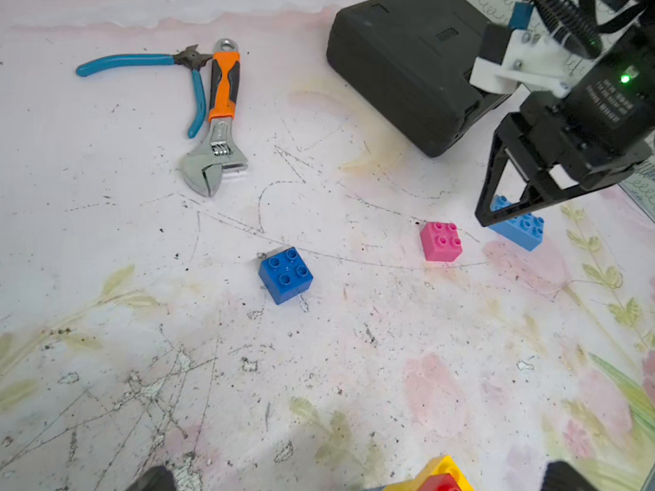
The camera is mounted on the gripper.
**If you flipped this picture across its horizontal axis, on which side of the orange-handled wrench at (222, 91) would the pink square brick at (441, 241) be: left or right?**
Right.

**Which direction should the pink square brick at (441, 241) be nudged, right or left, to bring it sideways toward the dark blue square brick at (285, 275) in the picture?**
Left.

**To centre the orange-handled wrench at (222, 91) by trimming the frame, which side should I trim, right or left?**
Right.

